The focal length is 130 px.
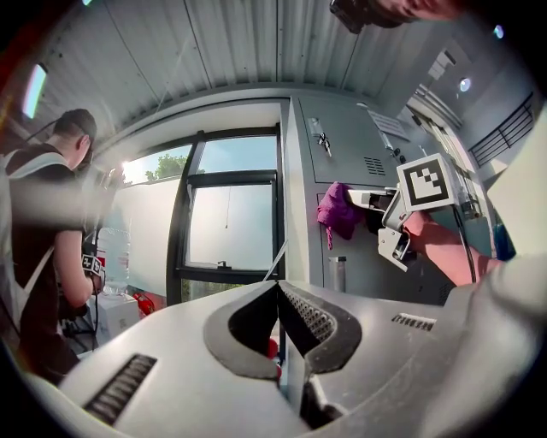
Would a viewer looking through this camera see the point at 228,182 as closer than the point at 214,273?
No

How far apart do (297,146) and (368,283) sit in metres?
0.413

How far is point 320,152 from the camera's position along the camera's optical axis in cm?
32.7

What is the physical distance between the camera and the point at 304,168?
12.32 inches

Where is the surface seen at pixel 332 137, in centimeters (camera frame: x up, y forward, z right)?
(25.4, 34.5, 18.5)

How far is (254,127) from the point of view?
4.293 feet

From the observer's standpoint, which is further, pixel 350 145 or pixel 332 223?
pixel 350 145

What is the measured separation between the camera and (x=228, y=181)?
3.576 feet

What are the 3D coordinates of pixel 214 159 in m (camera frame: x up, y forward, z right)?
(0.628, 1.243, -0.629)

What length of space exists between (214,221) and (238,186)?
1.187ft

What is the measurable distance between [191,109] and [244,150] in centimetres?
81.2

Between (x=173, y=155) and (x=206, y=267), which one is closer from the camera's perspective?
(x=206, y=267)

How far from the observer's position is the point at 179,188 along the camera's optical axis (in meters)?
1.039

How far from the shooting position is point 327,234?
263 mm

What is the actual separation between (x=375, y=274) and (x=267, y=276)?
1.622 feet

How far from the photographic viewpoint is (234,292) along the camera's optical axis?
0.084m

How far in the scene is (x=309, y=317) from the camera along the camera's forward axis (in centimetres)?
6.8

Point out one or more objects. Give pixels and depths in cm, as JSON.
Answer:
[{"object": "cloth", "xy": [338, 212], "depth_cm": 23.7}]
